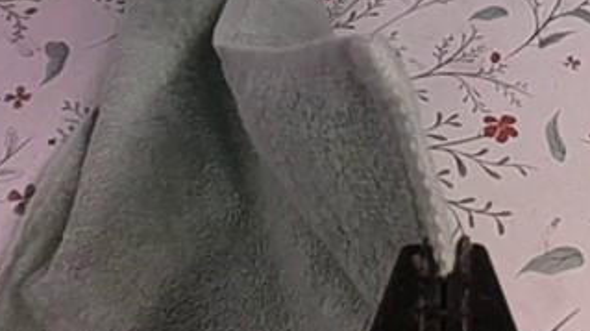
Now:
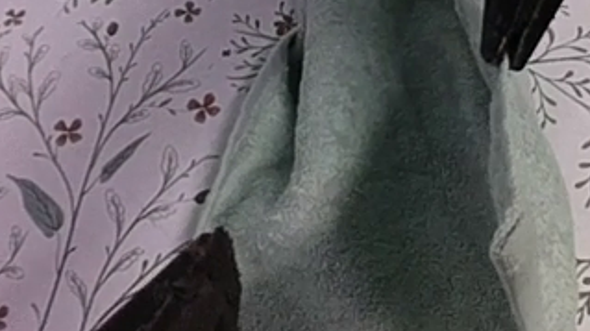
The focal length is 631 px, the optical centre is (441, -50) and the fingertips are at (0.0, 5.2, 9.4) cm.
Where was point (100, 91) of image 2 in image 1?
out of view
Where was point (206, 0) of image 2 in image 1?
[37, 85]
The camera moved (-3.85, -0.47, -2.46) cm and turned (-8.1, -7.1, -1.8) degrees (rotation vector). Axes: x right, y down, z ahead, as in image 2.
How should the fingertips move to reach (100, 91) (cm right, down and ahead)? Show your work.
In image 1: out of view, so can't triangulate
Estimated depth ≈ 24.8 cm
Right of the camera ≈ -15.1 cm
Down from the camera ≈ 6.3 cm
From the fingertips = (right, down, depth) − fingertips = (-15.1, 6.3, 24.8) − (0.0, 5.2, 9.4) = (-15.1, 1.1, 15.4) cm
Would closing now pinch that exact spot? no
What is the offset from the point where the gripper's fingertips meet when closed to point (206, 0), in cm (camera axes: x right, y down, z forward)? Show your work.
In image 1: (37, 85)
Lens distortion: too large to triangulate
Estimated depth ≈ 29.5 cm
Right of the camera ≈ -11.6 cm
Down from the camera ≈ 2.5 cm
From the fingertips = (right, down, depth) − fingertips = (-11.6, 2.5, 29.5) − (0.0, 5.2, 9.4) = (-11.6, -2.7, 20.1) cm
Would closing now pinch that exact spot? no
